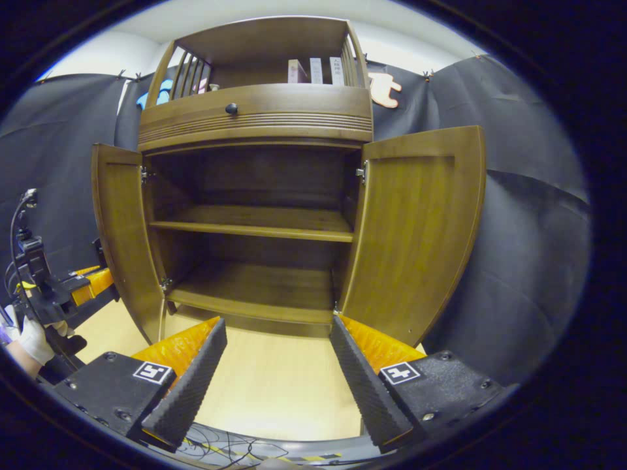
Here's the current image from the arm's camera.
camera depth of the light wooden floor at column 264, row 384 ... 39.7 centimetres.
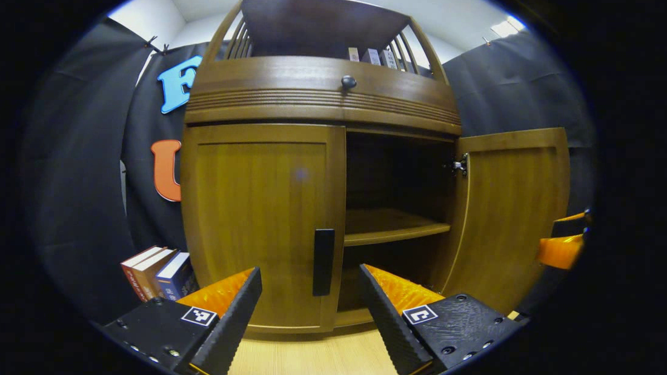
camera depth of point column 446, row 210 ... 41.1 centimetres.
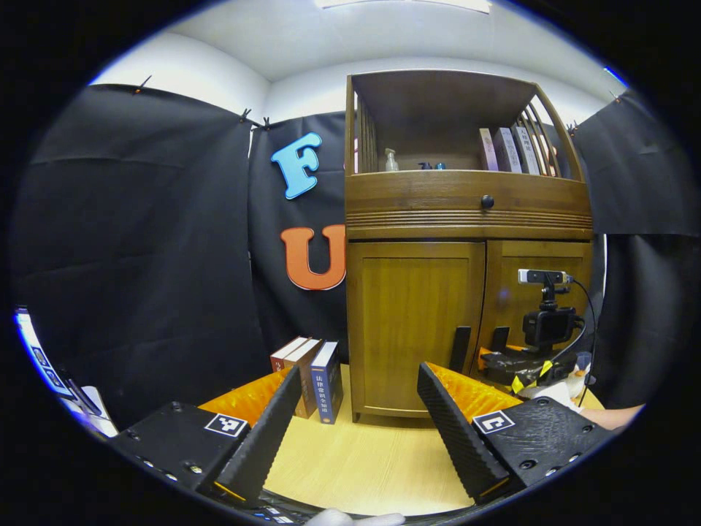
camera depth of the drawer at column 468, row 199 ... 40.1 centimetres.
